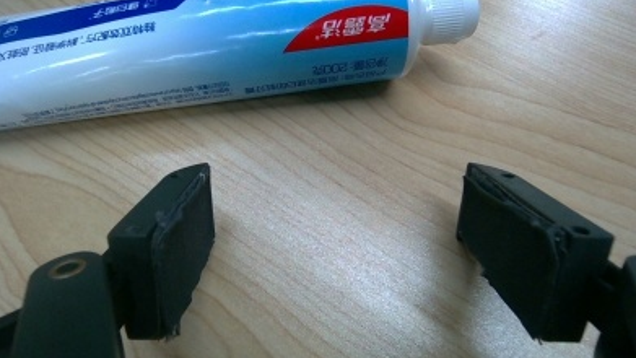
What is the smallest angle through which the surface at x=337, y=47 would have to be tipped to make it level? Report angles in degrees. around 64 deg
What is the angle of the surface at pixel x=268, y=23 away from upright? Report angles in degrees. around 55 deg
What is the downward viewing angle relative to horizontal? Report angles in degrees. around 63 deg
